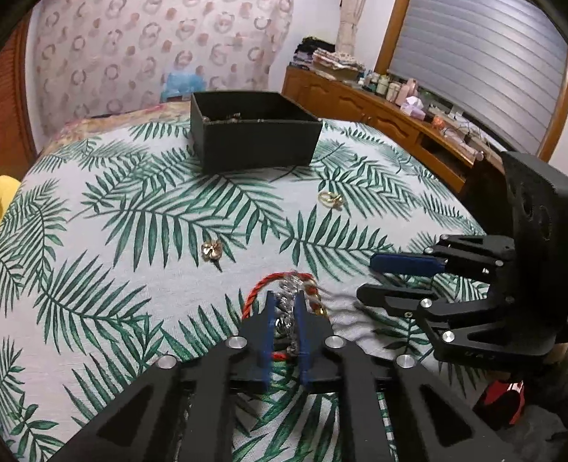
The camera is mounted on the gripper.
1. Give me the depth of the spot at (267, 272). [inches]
6.2 inches
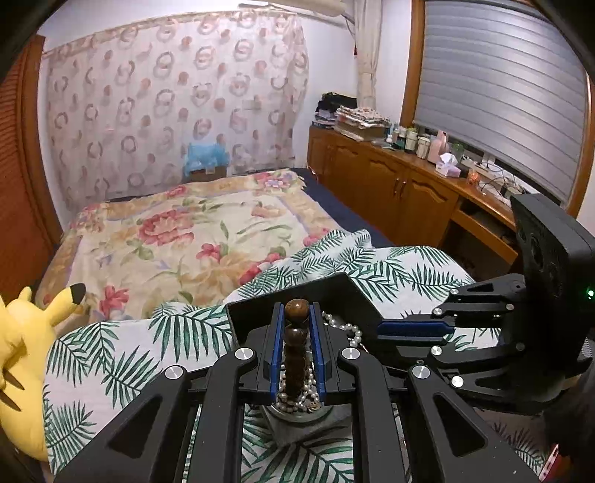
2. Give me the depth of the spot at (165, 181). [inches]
63.7 inches
